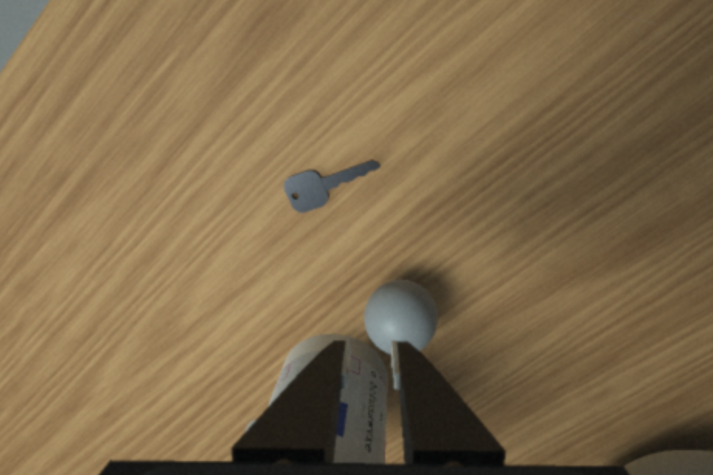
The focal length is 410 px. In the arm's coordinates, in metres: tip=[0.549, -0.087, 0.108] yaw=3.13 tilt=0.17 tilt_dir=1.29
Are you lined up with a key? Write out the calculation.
Key: at (320, 186)
Going straight down, the gripper lands at: (380, 247)
Gap right in the image ≈ -0.032 m
Gap up in the image ≈ 0.036 m
Image right, in the arm's axes = (cos(yaw), sin(yaw)) = (cos(3.13), sin(3.13)) = (-1.000, 0.012)
Image up, in the arm's axes = (-sin(yaw), cos(yaw)) = (-0.012, -1.000)
Move = gap right × image right + gap up × image up = -0.032 × (-1.000, 0.012) + 0.036 × (-0.012, -1.000) = (0.032, -0.036) m
New position = tip + move = (0.549, -0.087) + (0.032, -0.036) = (0.581, -0.123) m
Length of the move = √(0.032² + (-0.036)²) = 0.048 m
Lined up (within 0.02 m)? 0.048 ≥ 0.02, so no
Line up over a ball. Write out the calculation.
Ball: at (401, 314)
Going straight down, the gripper lands at: (380, 247)
Gap right in the image ≈ 0.012 m
Gap up in the image ≈ -0.020 m
Image right, in the arm's axes = (cos(yaw), sin(yaw)) = (cos(3.13), sin(3.13)) = (-1.000, 0.012)
Image up, in the arm's axes = (-sin(yaw), cos(yaw)) = (-0.012, -1.000)
Move = gap right × image right + gap up × image up = 0.012 × (-1.000, 0.012) + (-0.020) × (-0.012, -1.000) = (-0.012, 0.020) m
New position = tip + move = (0.549, -0.087) + (-0.012, 0.020) = (0.537, -0.067) m
Length of the move = √((-0.012)² + 0.020²) = 0.023 m
Already lined up (within 0.02 m)? 0.023 ≥ 0.02, so no
